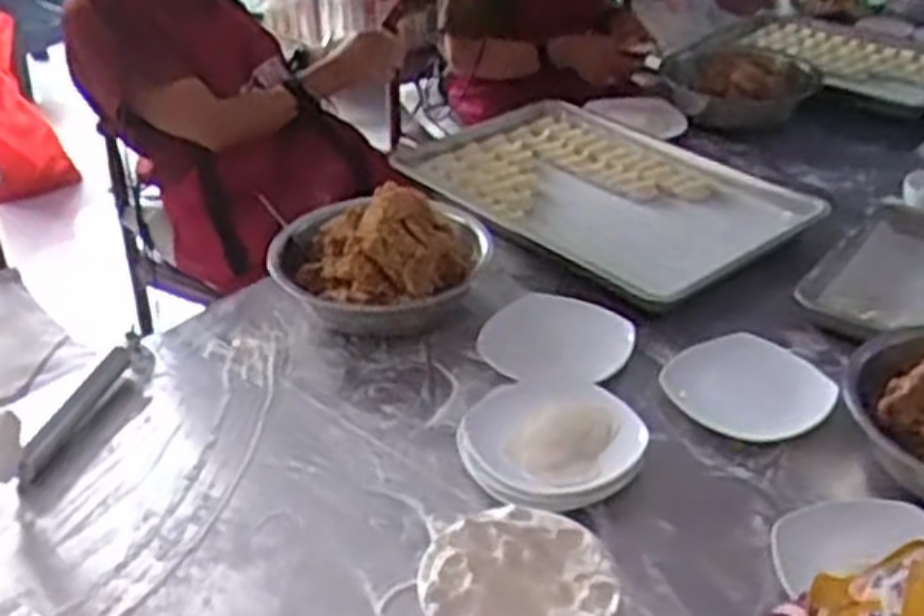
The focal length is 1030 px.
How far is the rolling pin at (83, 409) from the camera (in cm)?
120.0
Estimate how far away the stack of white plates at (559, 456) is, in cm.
112.6
